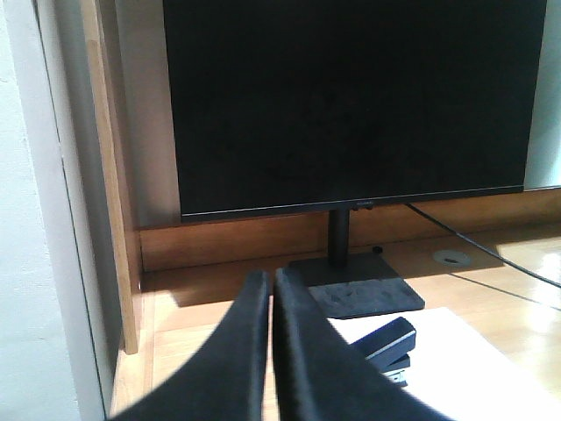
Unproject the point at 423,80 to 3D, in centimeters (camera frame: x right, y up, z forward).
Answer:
(21.6, 15.8, 60.6)

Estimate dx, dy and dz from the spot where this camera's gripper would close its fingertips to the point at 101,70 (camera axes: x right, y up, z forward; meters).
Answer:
(-0.166, 0.151, 0.310)

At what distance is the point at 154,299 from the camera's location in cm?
65.9

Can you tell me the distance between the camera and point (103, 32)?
0.46 metres

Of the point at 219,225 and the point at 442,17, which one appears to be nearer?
the point at 442,17

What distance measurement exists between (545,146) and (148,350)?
2.814ft

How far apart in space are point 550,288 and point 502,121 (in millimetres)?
269

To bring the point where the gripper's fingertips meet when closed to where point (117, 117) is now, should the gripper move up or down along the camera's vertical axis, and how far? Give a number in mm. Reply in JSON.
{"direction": "up", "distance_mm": 118}

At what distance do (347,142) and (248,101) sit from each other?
0.15 metres

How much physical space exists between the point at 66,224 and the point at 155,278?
0.830ft

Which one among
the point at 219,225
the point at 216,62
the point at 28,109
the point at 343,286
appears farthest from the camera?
the point at 219,225

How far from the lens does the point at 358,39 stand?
0.57m

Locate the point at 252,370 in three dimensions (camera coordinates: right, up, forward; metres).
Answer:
(-0.003, -0.029, 0.071)

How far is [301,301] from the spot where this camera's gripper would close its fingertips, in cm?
2.5

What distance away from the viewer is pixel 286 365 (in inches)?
3.23

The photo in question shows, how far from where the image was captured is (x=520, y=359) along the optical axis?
1.700 feet

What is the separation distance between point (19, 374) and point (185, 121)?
0.35 metres

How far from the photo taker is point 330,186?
2.039 feet

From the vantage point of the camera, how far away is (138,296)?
599 millimetres

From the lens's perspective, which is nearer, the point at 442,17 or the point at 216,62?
the point at 216,62

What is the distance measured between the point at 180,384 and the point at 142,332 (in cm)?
56.2

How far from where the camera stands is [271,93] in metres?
0.56

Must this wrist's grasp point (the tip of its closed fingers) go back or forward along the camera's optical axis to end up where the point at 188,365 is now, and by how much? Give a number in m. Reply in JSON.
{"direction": "back", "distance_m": 0.047}

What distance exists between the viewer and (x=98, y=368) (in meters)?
0.55

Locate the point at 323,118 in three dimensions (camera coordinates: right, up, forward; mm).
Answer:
(73, 101, 588)

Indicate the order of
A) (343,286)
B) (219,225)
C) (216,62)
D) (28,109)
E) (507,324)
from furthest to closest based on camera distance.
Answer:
(219,225) > (343,286) > (507,324) > (216,62) > (28,109)

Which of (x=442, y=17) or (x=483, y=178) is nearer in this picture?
(x=442, y=17)
